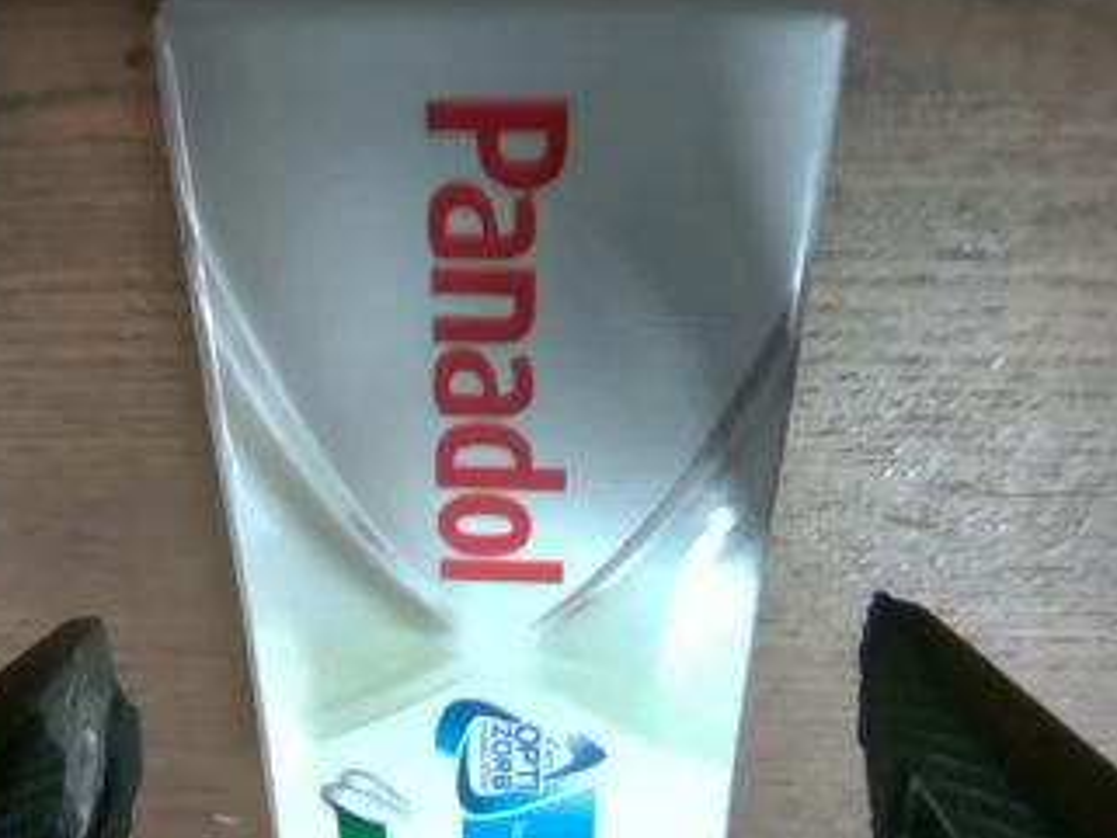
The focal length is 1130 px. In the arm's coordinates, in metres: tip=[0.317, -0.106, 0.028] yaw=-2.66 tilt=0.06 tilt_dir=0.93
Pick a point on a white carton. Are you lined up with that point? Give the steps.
White carton: at (502, 144)
Going straight down, the gripper lands at: (448, 577)
Offset right in the image: about 0.003 m
Offset up in the image: about 0.043 m
Image right, in the arm's axes = (cos(yaw), sin(yaw)) = (cos(-2.66), sin(-2.66)) = (-0.886, -0.463)
Image up, in the arm's axes = (-sin(yaw), cos(yaw)) = (0.463, -0.886)
Move = offset right * image right + offset up * image up = 0.003 * (-0.886, -0.463) + 0.043 * (0.463, -0.886) = (0.017, -0.039) m
New position = tip + move = (0.317, -0.106) + (0.017, -0.039) = (0.334, -0.145) m
Distance to move = sqrt(0.017^2 + (-0.039)^2) = 0.043 m
Lined up (within 0.02 m)? 0.043 >= 0.02, so no
